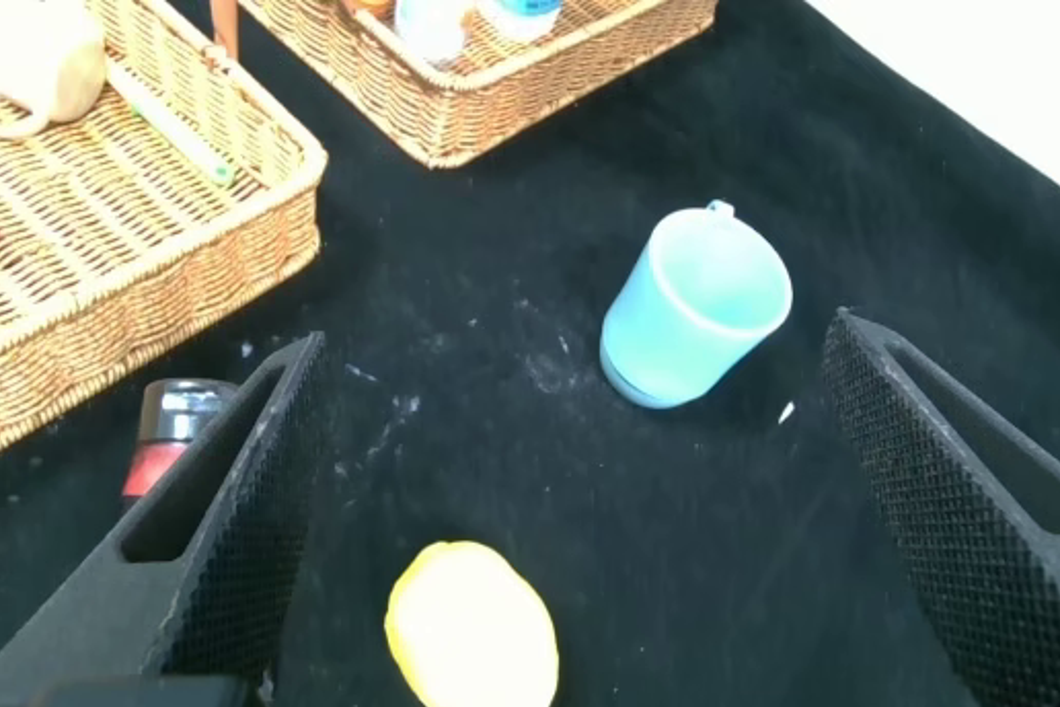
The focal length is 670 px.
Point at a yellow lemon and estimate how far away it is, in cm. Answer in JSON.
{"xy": [471, 636], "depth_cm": 25.2}
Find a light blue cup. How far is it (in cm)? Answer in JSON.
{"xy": [691, 348], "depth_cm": 33.7}
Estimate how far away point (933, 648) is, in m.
0.359
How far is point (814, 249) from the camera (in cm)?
51.0
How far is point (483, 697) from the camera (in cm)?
24.5
